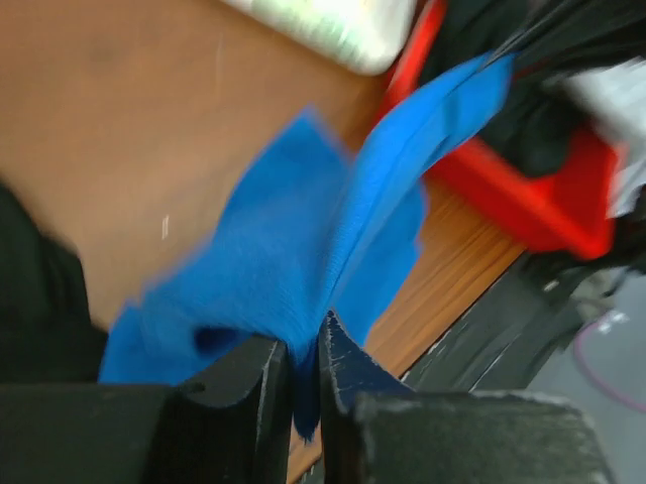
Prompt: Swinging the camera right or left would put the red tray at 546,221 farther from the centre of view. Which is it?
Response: Left

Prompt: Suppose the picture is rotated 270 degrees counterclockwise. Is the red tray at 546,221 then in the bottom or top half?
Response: Bottom

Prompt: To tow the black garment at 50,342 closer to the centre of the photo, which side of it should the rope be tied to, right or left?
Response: Right

